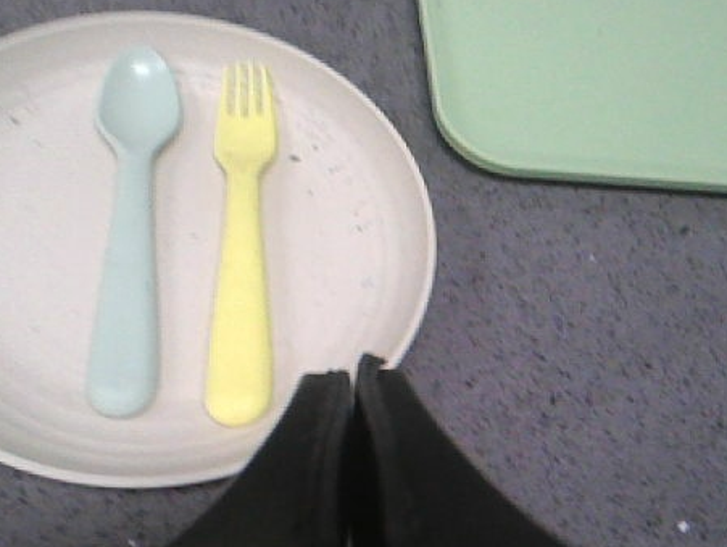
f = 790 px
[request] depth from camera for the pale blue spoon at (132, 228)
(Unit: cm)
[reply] about 29.8 centimetres
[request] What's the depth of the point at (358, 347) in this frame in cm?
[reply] about 29.4 centimetres
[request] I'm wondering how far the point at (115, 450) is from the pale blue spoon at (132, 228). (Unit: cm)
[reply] about 8.5 centimetres
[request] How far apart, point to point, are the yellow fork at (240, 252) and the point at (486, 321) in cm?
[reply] about 10.1 centimetres
